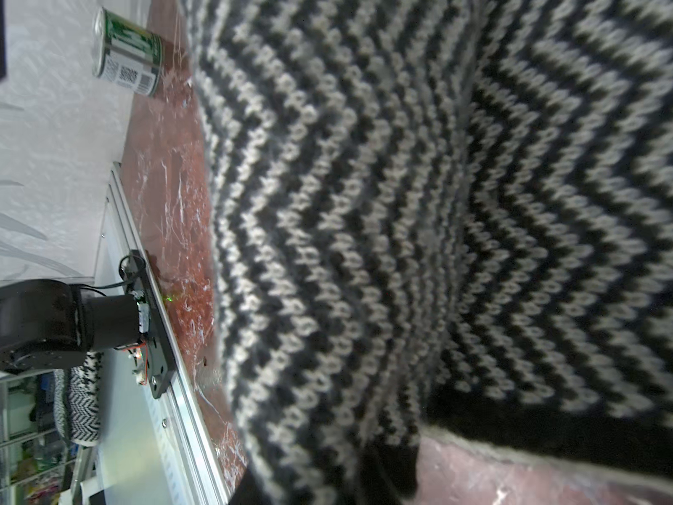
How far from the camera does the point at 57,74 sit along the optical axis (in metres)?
0.39

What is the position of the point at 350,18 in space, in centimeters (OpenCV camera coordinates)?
(0.3, -4.8, 6.3)

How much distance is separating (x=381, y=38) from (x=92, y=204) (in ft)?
2.24

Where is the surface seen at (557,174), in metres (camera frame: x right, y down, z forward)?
(0.067, -0.022, 0.094)

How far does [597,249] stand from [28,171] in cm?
70.5

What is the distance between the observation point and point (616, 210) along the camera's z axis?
0.285 ft

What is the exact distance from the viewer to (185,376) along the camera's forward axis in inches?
11.77

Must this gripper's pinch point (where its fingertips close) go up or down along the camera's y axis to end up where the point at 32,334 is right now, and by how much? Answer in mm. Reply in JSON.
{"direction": "down", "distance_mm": 24}

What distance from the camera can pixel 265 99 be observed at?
0.06 m

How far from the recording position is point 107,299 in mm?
332

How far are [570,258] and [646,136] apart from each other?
34mm

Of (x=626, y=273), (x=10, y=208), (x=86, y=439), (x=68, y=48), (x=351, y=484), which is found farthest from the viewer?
(x=86, y=439)

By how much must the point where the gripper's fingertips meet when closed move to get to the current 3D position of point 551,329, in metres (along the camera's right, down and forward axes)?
(0.076, -0.028, 0.003)

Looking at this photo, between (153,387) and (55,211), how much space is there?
42.1 centimetres

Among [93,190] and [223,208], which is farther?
[93,190]

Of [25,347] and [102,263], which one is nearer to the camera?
[25,347]

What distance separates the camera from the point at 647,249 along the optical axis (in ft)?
0.27

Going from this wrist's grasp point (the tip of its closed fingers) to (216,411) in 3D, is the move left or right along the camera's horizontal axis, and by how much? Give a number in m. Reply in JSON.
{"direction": "left", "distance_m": 0.106}

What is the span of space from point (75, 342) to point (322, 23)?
391mm

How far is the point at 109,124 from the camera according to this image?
468 mm

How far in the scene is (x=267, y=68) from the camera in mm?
60

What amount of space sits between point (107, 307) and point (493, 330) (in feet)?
1.32

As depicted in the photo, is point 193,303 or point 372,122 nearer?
point 372,122

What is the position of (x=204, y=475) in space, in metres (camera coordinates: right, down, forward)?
(-0.133, 0.207, 0.270)

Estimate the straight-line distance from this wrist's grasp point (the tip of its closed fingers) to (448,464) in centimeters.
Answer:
7.5

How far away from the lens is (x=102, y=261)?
0.56 meters

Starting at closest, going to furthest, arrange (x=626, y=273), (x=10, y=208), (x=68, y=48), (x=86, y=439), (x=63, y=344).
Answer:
1. (x=626, y=273)
2. (x=63, y=344)
3. (x=68, y=48)
4. (x=10, y=208)
5. (x=86, y=439)
